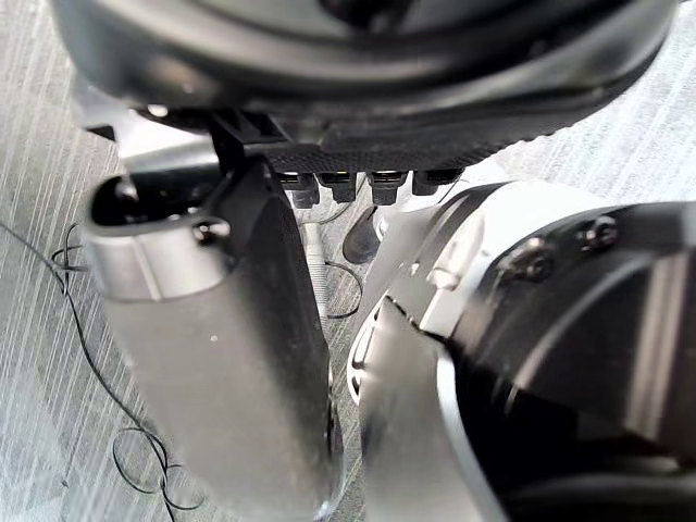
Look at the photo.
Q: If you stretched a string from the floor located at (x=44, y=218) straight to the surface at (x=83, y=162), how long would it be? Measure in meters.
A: 0.168 meters
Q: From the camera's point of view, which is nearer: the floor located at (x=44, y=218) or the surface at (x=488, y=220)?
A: the surface at (x=488, y=220)
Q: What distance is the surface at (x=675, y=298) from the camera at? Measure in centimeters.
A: 5.8 centimeters
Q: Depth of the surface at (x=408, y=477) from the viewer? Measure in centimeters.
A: 6.6 centimeters
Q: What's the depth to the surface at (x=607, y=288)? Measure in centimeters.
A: 6.3 centimeters
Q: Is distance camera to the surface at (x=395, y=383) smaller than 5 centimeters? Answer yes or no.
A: no
